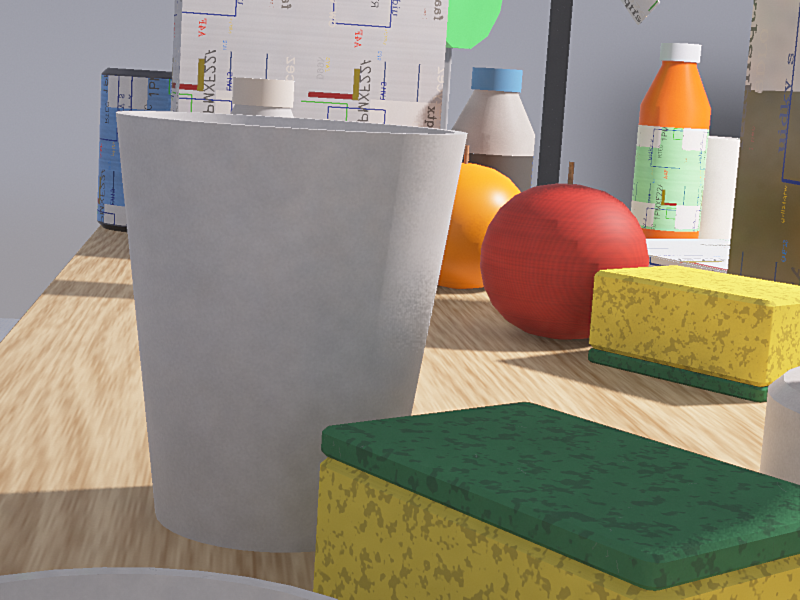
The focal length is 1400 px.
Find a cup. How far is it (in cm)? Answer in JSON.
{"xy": [275, 302], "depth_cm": 31.3}
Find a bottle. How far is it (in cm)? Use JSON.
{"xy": [672, 147], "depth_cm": 104.6}
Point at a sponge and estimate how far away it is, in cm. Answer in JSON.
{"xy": [696, 328], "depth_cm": 55.0}
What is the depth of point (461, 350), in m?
0.60
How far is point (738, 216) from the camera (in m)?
0.72
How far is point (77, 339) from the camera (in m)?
0.57
